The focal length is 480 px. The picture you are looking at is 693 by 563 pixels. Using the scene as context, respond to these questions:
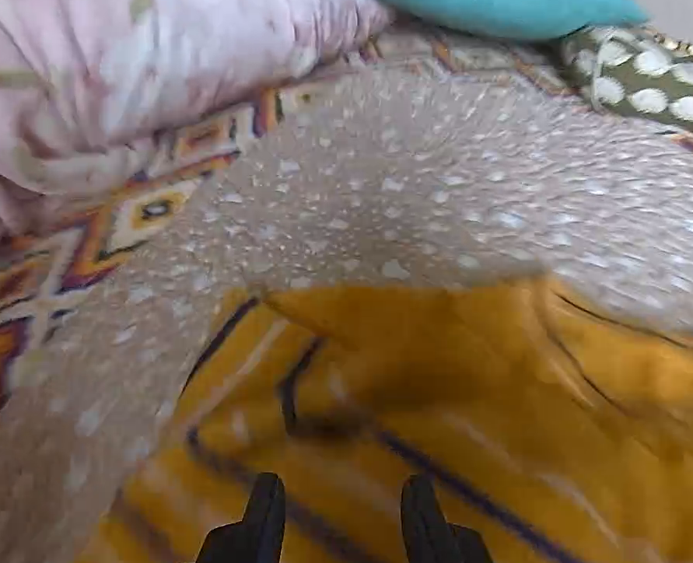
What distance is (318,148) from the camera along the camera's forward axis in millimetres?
423

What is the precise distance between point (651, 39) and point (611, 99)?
0.116 m

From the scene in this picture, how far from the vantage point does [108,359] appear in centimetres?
25.5

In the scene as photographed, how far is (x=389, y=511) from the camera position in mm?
177

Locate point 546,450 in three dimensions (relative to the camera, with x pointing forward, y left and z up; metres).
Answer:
(0.195, -0.093, -0.075)

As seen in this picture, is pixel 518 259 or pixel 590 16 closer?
pixel 518 259

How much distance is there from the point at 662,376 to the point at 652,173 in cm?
25.8

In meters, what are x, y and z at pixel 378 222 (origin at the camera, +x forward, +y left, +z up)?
(0.337, -0.022, 0.042)

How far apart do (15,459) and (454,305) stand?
0.264 meters

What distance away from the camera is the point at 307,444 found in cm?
19.7

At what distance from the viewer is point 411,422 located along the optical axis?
20.6 cm

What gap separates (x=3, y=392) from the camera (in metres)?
0.245

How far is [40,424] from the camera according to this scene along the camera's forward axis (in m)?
0.224

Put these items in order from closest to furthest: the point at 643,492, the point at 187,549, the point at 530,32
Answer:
the point at 187,549, the point at 643,492, the point at 530,32

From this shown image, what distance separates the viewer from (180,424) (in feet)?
0.660

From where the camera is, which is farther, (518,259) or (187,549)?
(518,259)

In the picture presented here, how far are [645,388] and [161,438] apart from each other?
25.8cm

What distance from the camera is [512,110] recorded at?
1.569ft

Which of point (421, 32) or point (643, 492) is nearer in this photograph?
point (643, 492)

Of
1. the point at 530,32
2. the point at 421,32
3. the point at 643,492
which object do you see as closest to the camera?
the point at 643,492

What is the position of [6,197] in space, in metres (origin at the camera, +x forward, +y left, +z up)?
(0.342, 0.298, 0.088)

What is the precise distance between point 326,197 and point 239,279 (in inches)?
4.09

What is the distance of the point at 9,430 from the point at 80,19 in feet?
1.050
